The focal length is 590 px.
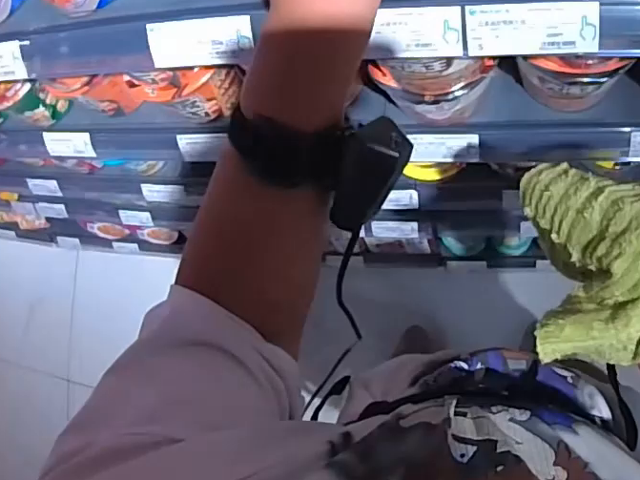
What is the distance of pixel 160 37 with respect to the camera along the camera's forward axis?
44.7cm

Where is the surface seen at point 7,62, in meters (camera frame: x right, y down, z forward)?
(-0.322, -0.156, 0.511)

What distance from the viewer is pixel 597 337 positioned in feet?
1.082

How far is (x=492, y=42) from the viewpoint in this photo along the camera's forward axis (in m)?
0.383

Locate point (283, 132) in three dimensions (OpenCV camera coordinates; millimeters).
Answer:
(-20, -58, 317)

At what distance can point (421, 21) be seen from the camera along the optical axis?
1.268ft

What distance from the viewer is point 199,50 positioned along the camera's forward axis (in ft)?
1.465

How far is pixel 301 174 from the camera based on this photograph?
0.333 metres

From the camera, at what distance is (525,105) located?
61.5 centimetres

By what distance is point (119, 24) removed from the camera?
480 mm

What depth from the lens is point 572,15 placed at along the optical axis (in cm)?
35.4
